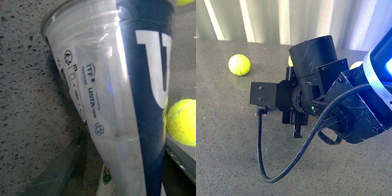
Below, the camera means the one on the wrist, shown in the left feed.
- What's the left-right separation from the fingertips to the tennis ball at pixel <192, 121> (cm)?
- right 10.2 cm
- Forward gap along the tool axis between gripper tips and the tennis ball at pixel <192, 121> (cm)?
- 8.8 cm
